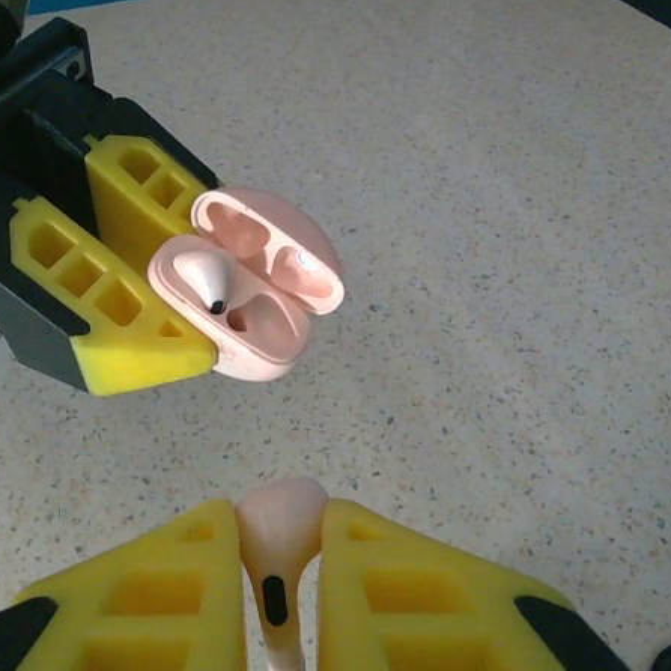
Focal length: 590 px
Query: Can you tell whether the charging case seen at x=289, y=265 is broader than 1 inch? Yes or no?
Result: Yes
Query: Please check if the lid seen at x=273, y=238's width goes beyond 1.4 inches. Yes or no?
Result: No
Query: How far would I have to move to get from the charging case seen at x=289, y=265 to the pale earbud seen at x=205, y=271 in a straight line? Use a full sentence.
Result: Measured point to point, the charging case seen at x=289, y=265 and the pale earbud seen at x=205, y=271 are 1 inch apart.
